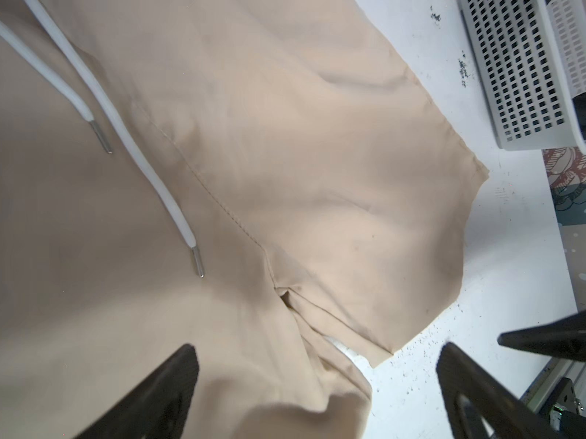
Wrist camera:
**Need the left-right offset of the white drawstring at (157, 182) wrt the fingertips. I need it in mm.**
104 left

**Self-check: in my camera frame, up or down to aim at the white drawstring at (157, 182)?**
up

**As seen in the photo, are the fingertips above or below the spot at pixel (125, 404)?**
Above.

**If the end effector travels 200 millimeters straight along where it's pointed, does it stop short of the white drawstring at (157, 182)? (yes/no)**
No.

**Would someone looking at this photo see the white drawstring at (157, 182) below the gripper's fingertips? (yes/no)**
No.

